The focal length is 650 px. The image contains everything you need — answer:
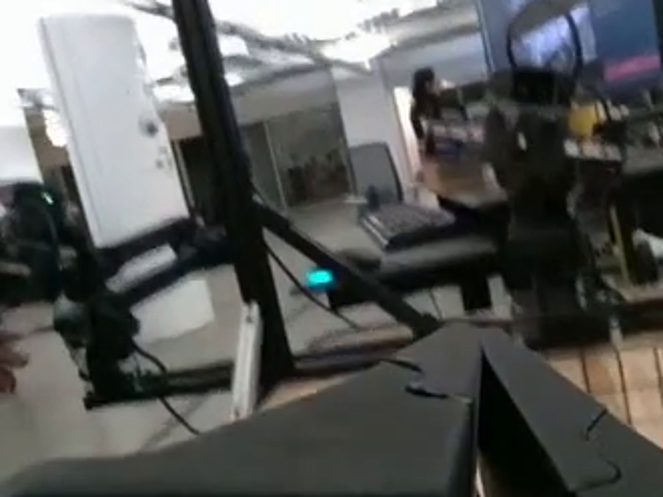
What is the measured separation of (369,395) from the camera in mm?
67

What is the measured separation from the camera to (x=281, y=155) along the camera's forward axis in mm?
5382

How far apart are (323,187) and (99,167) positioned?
1.718 m

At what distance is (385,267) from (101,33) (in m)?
4.024

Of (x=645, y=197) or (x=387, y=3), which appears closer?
(x=645, y=197)

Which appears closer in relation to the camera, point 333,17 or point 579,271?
point 579,271

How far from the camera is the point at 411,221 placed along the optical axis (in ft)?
4.325

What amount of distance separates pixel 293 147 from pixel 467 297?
4.400 m

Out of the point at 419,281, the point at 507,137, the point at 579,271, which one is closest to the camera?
the point at 507,137

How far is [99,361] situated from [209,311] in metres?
3.979

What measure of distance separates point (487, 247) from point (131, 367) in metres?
0.576

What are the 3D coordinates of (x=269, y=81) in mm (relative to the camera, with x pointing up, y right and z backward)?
(1335, -478, -5283)

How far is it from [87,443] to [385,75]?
3416mm

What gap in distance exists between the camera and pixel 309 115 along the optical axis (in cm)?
533.2

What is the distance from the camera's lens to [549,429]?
67 millimetres

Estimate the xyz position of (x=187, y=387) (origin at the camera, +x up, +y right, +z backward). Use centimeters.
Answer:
(-18.3, -18.6, -88.5)

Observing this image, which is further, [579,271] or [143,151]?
[143,151]

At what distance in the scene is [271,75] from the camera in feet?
17.294

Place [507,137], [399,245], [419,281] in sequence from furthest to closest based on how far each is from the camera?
1. [399,245]
2. [419,281]
3. [507,137]

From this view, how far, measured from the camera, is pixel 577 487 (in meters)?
0.056

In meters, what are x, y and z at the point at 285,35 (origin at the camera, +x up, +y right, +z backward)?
(1.670, -0.346, -5.160)

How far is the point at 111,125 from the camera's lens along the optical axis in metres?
4.542

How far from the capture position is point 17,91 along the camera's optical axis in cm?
507.2
